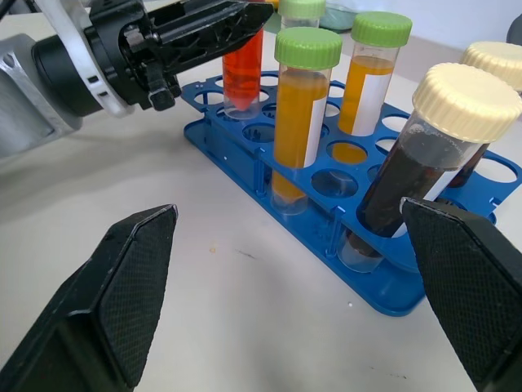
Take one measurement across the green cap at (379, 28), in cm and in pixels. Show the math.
Actual size ≈ 3.3 cm
Edges: (353, 25), (410, 32)
Size in pixels = √((410 - 353)² + (32 - 25)²) = 57 px
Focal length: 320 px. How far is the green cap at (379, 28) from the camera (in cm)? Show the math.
Distance = focal length · actual size / size in pixels = 320 · 3.3 / 57 = 18.5 cm
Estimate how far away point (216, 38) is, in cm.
17.6
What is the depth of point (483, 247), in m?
0.07
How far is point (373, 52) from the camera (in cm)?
19.6
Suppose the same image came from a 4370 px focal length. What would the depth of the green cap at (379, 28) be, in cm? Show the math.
Distance = focal length · actual size / size in pixels = 4370 · 3.3 / 57 = 253.0 cm
